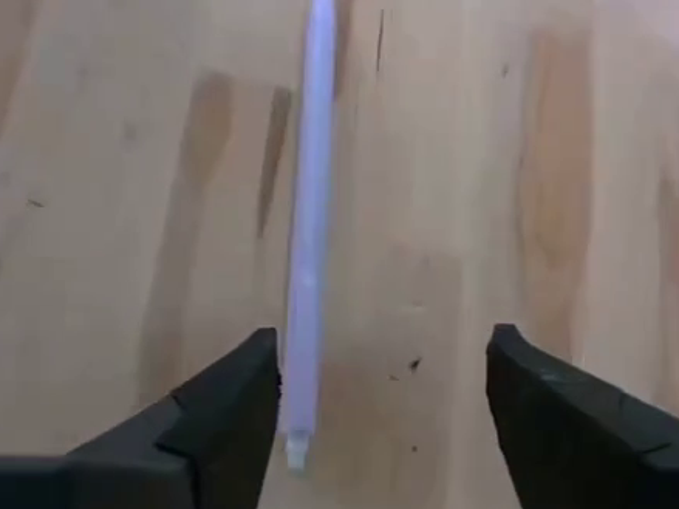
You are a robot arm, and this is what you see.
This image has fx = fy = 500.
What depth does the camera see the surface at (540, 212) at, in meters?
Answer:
Approximately 0.164 m.
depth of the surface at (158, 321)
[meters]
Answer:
Estimated at 0.128 m.
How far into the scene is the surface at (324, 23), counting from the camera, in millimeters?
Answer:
The camera is 157 mm from the surface at (324, 23).
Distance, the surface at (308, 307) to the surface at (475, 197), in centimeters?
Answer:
Looks like 6.4 cm.
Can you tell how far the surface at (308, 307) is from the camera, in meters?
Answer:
The camera is 0.138 m from the surface at (308, 307).
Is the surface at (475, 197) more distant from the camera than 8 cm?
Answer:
Yes.
